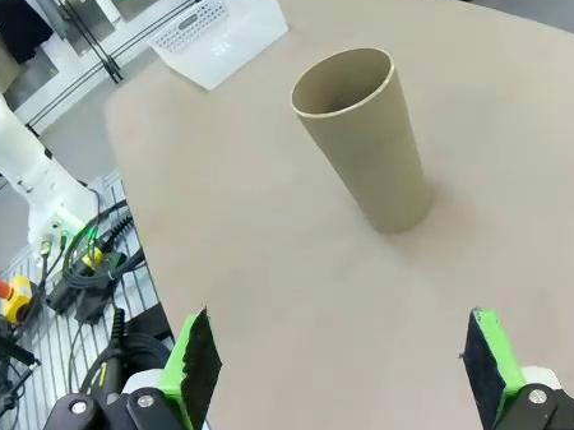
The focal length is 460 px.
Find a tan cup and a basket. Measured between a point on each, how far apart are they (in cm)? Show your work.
Tan cup: at (371, 138), depth ≈ 33.7 cm
Basket: at (240, 27), depth ≈ 75.2 cm
Gap in the image plane ≈ 29.9 cm
Depth gap = 75.2 − 33.7 = 41.5 cm
Total distance = √(gap in the image plane² + depth gap²) = √(29.9² + 41.5²) = 51.1 cm
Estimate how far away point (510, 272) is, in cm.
35.8
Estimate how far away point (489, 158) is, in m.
0.447
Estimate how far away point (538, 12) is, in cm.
201.1
